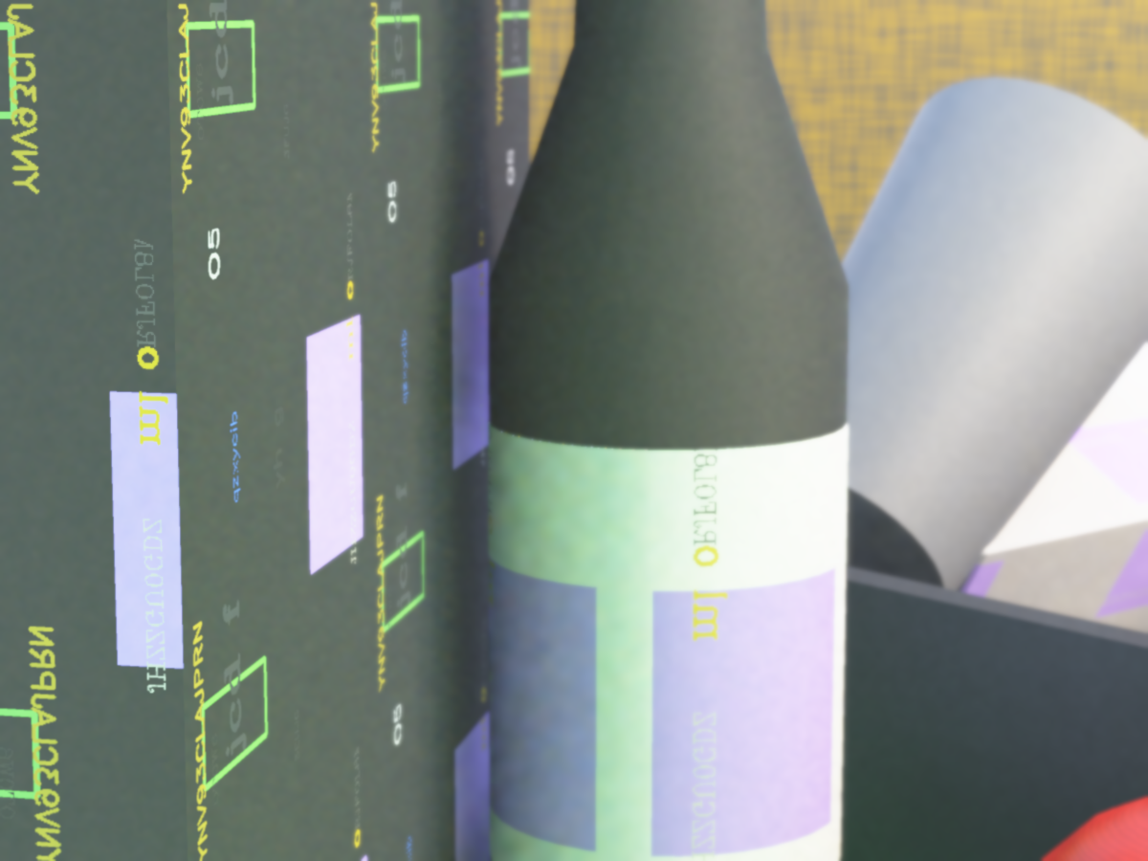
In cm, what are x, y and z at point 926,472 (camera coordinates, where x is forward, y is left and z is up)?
(55.5, -7.5, -0.9)

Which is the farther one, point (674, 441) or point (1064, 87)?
point (1064, 87)

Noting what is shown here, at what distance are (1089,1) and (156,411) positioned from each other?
737mm

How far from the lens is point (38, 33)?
0.298m

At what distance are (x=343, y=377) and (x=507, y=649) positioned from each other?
2.95 inches

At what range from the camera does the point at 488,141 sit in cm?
45.4

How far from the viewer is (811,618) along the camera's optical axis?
1.381 feet

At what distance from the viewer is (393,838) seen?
0.406 meters

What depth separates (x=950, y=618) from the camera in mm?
478

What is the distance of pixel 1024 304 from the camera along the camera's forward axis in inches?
22.47

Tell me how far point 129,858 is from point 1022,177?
0.328 metres

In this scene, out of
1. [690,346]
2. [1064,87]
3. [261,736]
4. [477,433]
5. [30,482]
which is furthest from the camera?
[1064,87]

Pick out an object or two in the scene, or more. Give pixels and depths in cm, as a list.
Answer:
- cup [986,317]: 56.8 cm

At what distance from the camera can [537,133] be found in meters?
0.972

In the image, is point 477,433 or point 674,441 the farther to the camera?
point 477,433

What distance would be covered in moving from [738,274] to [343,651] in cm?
8.7

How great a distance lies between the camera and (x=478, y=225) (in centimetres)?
44.9

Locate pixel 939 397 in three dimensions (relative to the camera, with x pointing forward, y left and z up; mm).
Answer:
(560, -79, 7)
